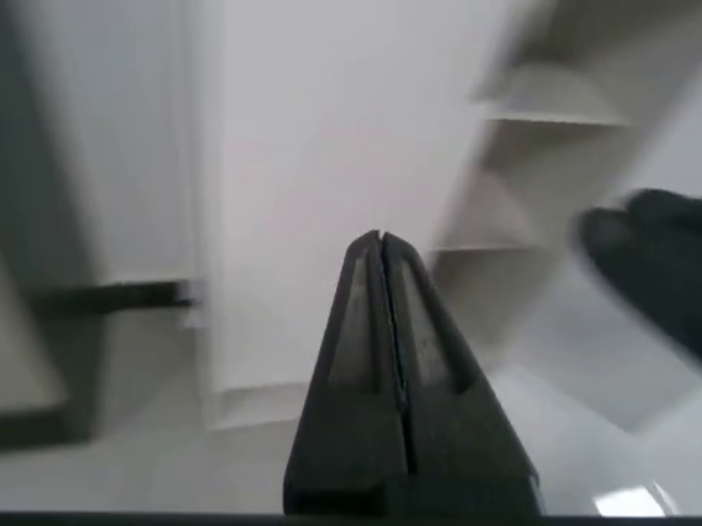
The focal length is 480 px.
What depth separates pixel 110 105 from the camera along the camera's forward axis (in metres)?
0.566

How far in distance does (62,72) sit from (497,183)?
62.1cm

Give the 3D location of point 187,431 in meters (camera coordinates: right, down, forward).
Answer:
(-0.269, 0.278, 0.778)

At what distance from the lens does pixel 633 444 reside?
2.865 feet

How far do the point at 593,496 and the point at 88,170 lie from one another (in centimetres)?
92.9

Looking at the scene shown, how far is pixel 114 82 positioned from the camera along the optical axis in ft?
1.802

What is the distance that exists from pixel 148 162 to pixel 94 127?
7.6 centimetres

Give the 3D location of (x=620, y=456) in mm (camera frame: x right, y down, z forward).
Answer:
(484, 348, 857)

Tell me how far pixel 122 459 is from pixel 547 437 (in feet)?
2.372

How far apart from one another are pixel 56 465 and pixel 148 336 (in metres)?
0.240

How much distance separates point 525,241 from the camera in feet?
2.422

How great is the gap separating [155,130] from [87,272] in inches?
9.53

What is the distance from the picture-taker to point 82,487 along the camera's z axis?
0.689 m

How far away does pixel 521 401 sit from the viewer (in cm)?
88.7

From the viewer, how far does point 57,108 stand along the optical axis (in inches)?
21.86

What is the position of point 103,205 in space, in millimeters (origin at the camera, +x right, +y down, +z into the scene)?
(-345, -80, 657)

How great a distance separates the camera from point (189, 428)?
0.782 metres

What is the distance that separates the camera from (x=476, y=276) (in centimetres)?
85.4
